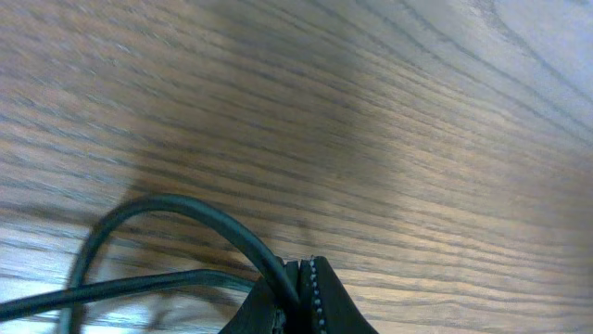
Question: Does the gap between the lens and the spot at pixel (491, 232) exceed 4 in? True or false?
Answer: True.

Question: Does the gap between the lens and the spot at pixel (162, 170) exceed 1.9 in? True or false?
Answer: True.

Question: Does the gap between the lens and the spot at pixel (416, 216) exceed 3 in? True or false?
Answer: True.

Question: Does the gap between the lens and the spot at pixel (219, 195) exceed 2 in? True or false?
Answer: True.

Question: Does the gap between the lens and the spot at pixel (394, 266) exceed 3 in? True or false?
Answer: True.

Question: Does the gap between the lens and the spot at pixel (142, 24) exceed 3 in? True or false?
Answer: True.

